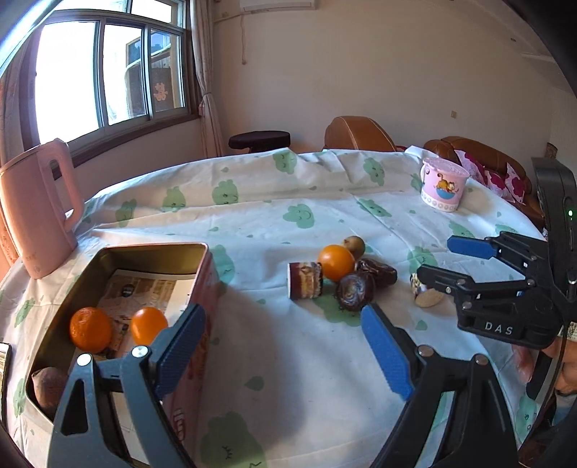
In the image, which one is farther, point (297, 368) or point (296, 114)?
point (296, 114)

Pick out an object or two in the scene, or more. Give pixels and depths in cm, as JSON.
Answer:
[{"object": "open metal tin", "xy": [201, 248], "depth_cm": 19.7}]

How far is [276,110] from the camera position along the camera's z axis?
2070 millimetres

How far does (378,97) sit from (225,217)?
2442 millimetres

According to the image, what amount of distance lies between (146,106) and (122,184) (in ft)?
4.996

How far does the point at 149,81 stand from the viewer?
1.123 metres

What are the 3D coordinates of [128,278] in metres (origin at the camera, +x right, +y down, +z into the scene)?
(-0.181, 0.037, 0.212)

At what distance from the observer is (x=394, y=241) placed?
256 millimetres

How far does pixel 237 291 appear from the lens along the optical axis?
0.679ft

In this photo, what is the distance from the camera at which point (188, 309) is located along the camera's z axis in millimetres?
102

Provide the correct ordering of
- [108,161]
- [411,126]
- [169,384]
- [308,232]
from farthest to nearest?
[411,126], [108,161], [308,232], [169,384]

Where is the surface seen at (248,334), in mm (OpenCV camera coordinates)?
(-28, 73, 169)

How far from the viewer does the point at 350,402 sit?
11.9 centimetres

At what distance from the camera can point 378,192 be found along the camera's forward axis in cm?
38.3

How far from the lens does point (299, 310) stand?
0.188 meters

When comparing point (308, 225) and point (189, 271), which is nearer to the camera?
point (189, 271)

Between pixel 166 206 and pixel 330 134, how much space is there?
5.728 ft

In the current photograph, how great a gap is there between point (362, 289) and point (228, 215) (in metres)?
0.226
